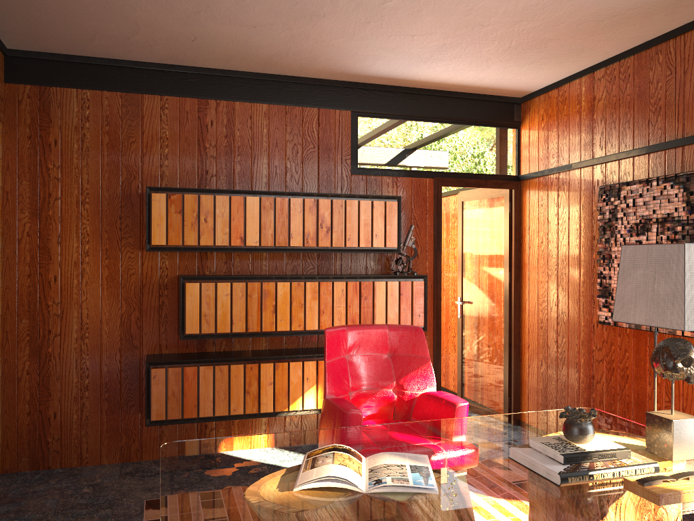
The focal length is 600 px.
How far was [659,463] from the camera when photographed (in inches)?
78.8

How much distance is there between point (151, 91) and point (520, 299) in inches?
122

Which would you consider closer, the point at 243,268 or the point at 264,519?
the point at 264,519

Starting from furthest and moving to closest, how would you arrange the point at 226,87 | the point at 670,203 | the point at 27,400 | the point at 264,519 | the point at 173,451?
the point at 226,87
the point at 27,400
the point at 670,203
the point at 173,451
the point at 264,519

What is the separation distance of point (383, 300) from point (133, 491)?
74.8 inches

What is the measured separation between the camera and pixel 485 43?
3525 mm

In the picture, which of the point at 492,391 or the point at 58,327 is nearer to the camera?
the point at 58,327

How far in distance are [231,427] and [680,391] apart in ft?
9.00

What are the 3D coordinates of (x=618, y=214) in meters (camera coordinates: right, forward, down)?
(1.63, 3.62, -0.28)

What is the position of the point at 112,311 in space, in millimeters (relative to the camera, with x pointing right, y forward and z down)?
(-1499, 3838, 327)

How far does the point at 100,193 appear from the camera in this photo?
382cm

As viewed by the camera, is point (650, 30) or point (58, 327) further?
point (58, 327)

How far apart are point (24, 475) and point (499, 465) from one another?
9.89ft

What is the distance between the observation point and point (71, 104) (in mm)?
3763

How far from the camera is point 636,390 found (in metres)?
3.57

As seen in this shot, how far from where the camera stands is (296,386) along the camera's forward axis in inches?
152

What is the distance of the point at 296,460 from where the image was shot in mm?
2017

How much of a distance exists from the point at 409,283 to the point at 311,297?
689 millimetres

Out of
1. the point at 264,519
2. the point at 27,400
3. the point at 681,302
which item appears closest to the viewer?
the point at 264,519

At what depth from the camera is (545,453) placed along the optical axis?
1962 mm

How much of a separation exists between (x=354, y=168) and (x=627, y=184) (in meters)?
1.79

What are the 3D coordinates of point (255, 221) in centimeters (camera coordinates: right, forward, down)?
(-58, 379, -25)

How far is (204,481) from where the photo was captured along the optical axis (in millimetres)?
1829
